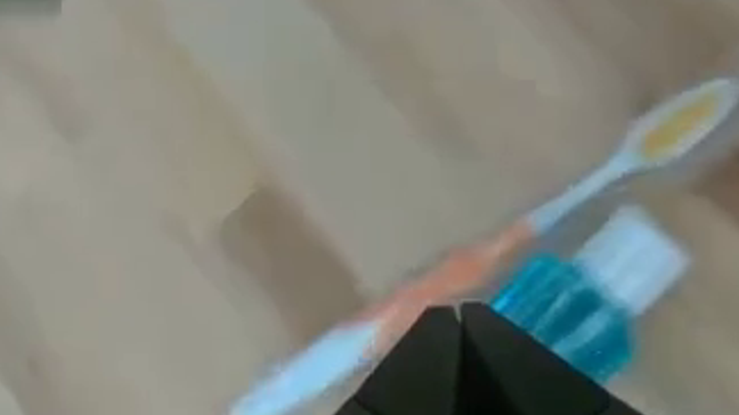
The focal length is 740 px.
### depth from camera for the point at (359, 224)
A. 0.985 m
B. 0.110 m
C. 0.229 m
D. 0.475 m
C.

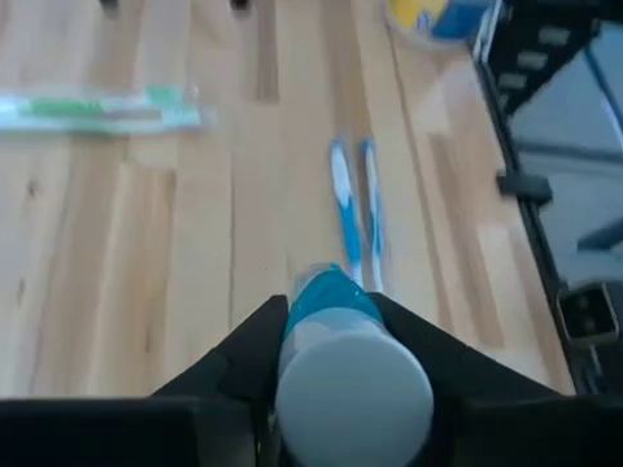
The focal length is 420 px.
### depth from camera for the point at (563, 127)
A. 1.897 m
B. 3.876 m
A.

